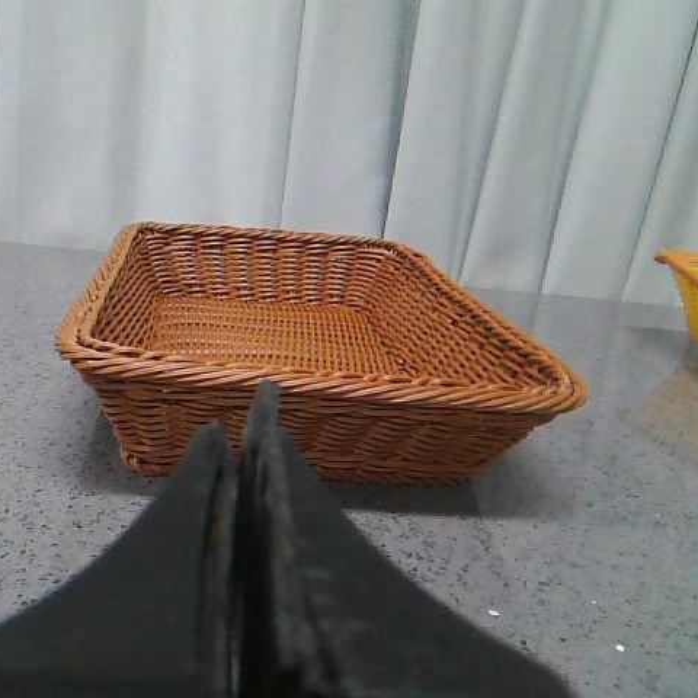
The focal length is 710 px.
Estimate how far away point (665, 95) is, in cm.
75.3
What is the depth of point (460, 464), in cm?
34.2
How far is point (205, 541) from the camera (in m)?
0.083
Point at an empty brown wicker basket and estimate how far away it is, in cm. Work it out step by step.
Position in the image: (322, 423)
Edge pixels: (57, 345), (564, 363)
Apparent size = √((564 - 57)² + (363 - 345)²) = 507 px
True size ≈ 24.2 cm
Depth = focal length · true size / apparent size = 710 · 24.2 / 507 = 33.9 cm
